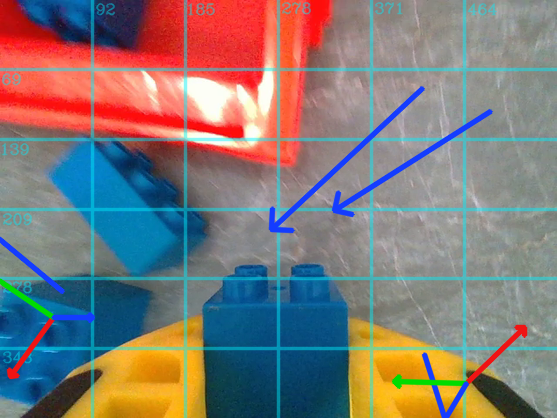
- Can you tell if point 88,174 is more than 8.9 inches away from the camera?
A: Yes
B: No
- B
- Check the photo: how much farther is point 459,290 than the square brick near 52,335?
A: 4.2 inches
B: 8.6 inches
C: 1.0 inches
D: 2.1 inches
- C
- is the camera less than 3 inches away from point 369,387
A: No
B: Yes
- B
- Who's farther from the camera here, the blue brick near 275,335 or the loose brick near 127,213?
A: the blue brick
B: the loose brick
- B
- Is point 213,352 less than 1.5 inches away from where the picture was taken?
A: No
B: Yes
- A
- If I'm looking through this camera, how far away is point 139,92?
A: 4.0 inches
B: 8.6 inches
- A
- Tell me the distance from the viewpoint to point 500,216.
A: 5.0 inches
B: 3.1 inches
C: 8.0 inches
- A
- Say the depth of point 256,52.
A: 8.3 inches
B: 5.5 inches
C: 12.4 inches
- B
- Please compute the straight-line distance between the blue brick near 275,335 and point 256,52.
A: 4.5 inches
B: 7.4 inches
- A
